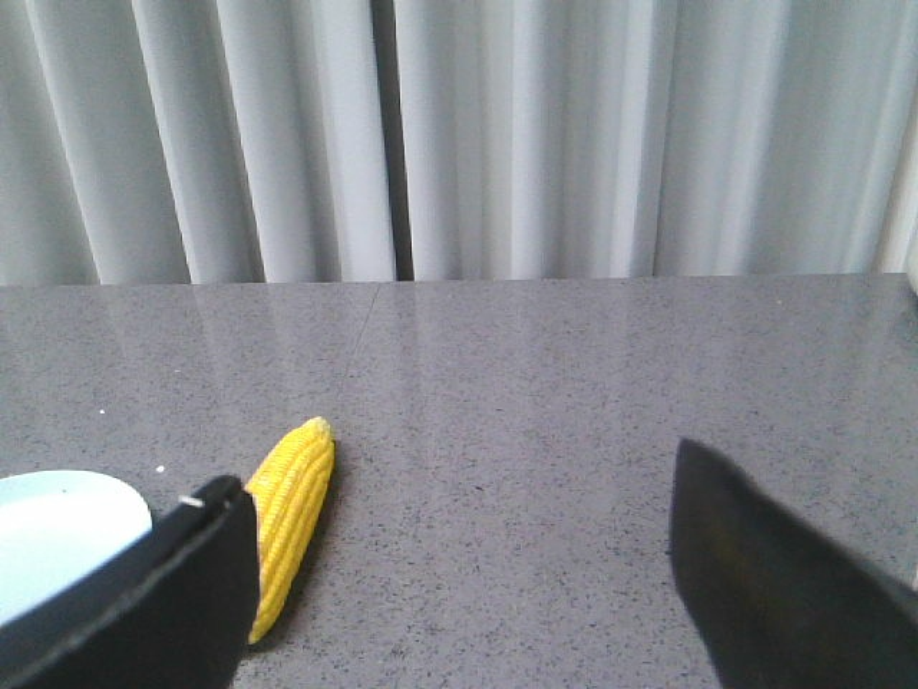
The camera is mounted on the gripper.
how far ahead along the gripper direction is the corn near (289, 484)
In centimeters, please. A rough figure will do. Around 27cm
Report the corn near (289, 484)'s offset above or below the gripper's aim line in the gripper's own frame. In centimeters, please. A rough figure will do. Down: 17cm
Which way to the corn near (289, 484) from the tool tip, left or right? Left
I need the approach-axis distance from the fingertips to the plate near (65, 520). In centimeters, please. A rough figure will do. Around 29cm
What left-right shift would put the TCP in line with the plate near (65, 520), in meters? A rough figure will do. Left: 0.26m
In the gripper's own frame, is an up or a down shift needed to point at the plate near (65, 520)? Down
